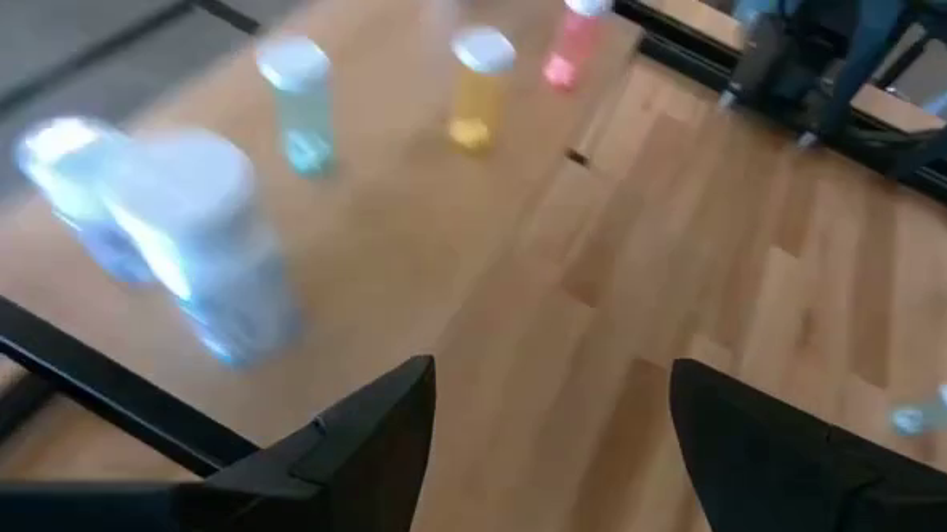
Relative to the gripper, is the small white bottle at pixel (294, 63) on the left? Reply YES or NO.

YES

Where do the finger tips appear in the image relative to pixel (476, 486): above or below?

above

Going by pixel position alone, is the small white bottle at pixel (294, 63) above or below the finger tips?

above

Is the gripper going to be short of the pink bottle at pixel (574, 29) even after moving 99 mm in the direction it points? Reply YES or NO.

YES

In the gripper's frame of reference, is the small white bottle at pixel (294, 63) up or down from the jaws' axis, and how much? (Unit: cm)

up: 7.3 cm

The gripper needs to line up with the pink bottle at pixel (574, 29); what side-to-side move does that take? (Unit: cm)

right: 2.3 cm

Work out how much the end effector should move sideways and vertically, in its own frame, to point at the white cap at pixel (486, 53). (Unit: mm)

left: 26 mm, up: 79 mm

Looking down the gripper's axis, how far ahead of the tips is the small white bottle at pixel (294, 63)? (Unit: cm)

about 14.4 cm

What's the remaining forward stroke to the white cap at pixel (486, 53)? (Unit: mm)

about 178 mm

